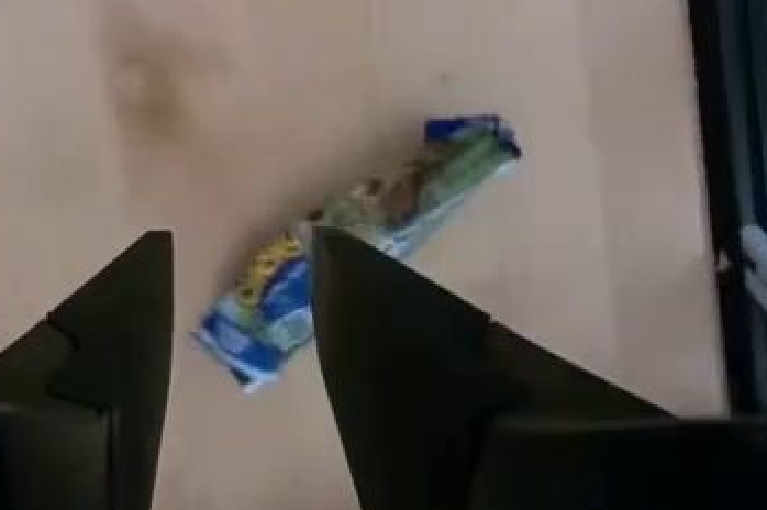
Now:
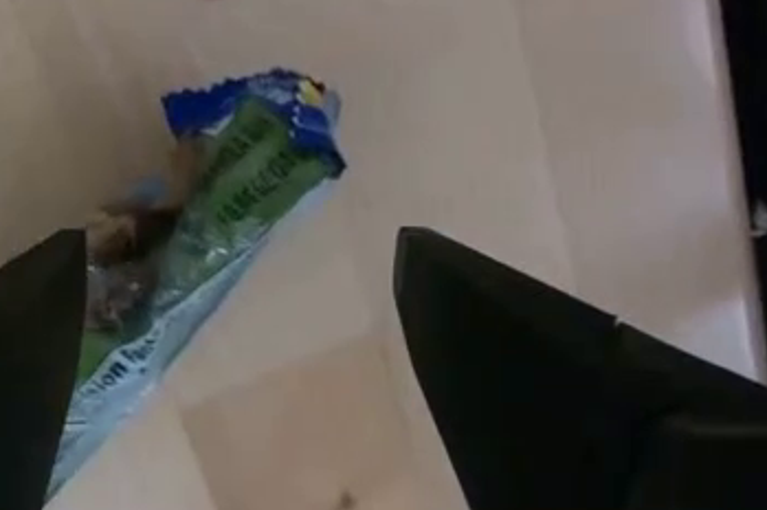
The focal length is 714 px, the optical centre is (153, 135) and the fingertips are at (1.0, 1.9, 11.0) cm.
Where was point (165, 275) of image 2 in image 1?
[413, 209]
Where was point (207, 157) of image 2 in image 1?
[445, 152]
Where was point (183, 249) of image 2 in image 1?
[428, 197]
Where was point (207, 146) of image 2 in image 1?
[445, 147]
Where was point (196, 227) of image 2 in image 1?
[433, 187]
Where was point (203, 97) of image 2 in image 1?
[446, 122]
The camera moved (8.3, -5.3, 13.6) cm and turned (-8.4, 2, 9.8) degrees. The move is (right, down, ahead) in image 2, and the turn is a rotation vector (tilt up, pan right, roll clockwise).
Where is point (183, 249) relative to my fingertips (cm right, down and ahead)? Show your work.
Match in image 1: (428, 197)
Lens distortion: small
With the camera's turn undone = (428, 197) rotated by (8.4, -2, -9.8) degrees = (398, 47)
Shift in x = 398 - 183 = 215 px
Pixels from centre = 398 - 153 = 245 px
Depth = (focal length * move right - pixels from centre * move ahead) / shift = (714 * 8.3 - 245 * 13.6) / 215 = (5926.2 - 3332) / 215 = 2594.2 / 215 = 12.1 cm
Right of the camera = (x - centre x) * depth / focal length = (183 - 153) * 12.1 / 714 = 0.5 cm
Down from the camera = (y - centre y) * depth / focal length = (249 - 135) * 12.1 / 714 = 1.9 cm
Offset = (right, down, depth) - fingertips = (0.5, 1.9, 12.1) - (1.0, 1.9, 11.0) = (-0.5, 0.0, 1.1) cm
Is that point where the fingertips would close? maybe
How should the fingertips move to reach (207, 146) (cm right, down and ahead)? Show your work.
Match in image 1: (445, 147)
Lens distortion: small
With the camera's turn undone = (445, 147) rotated by (8.4, -2, -9.8) degrees = (409, -5)
Shift in x = 409 - 207 = 202 px
Pixels from centre = 409 - 153 = 256 px
Depth = (focal length * move right - pixels from centre * move ahead) / shift = (714 * 8.3 - 256 * 13.6) / 202 = (5926.2 - 3481.6) / 202 = 2444.6 / 202 = 12.1 cm
Right of the camera = (x - centre x) * depth / focal length = (207 - 153) * 12.1 / 714 = 0.9 cm
Down from the camera = (y - centre y) * depth / focal length = (146 - 135) * 12.1 / 714 = 0.2 cm
Offset = (right, down, depth) - fingertips = (0.9, 0.2, 12.1) - (1.0, 1.9, 11.0) = (-0.1, -1.7, 1.1) cm
Is that point where the fingertips would close? no
